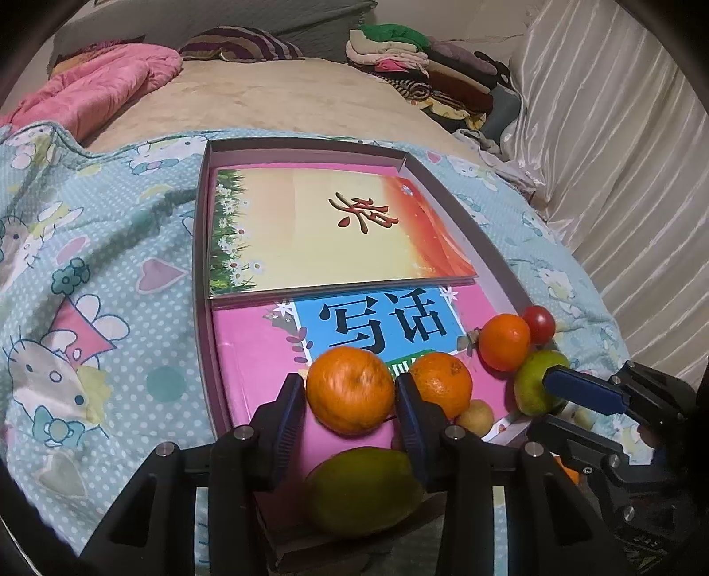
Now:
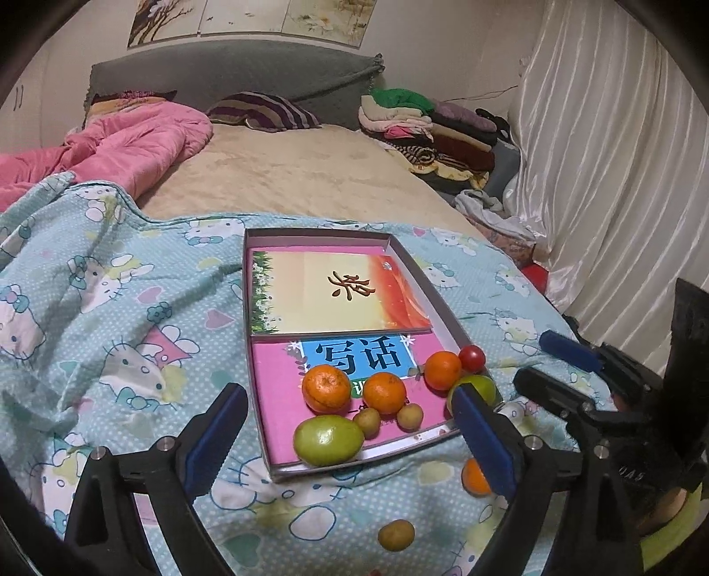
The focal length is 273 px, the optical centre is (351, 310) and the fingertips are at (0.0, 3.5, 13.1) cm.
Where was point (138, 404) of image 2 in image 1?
[57, 432]
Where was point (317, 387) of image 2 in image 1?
[340, 395]
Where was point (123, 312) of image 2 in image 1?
[36, 283]
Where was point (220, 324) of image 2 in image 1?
[162, 282]
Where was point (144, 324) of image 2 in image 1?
[49, 301]
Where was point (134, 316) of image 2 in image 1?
[39, 289]
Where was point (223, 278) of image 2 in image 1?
[173, 210]
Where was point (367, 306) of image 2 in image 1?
[391, 242]
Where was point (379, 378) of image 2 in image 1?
[434, 365]
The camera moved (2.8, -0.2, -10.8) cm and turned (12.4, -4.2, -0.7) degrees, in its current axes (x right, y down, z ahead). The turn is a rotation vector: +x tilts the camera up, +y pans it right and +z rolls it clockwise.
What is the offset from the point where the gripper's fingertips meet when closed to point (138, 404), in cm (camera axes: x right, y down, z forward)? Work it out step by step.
In image 1: (57, 432)
Lens distortion: too large to triangulate
Depth ≈ 17.0 cm
Right of the camera ≈ -18.4 cm
Down from the camera ≈ 8.1 cm
Offset = (right, down, depth) − fingertips = (-18.4, 8.1, 17.0) − (0.0, 3.5, 13.1) = (-18.4, 4.6, 3.9) cm
Is that point where the fingertips would close? no
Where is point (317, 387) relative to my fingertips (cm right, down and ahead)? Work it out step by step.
In image 1: (340, 395)
Lens distortion: small
With the camera's turn undone = (340, 395) rotated by (-12.4, 4.2, 0.7) degrees = (358, 466)
Parallax in y = 466 − 387 = 79 px
Pixels from centre = 466 − 310 = 156 px
Depth = (focal length × move down − pixels from centre × move ahead) / parallax = (273 × (-0.2) − 156 × (-10.8)) / 79 = (-54.6 − (-1684.8)) / 79 = 1630.2 / 79 = 20.6 cm
Right of the camera ≈ -2.7 cm
Down from the camera ≈ 6.1 cm
Offset = (right, down, depth) − fingertips = (-2.7, 6.1, 20.6) − (0.0, 3.5, 13.1) = (-2.7, 2.6, 7.5) cm
Is that point where the fingertips would close? no
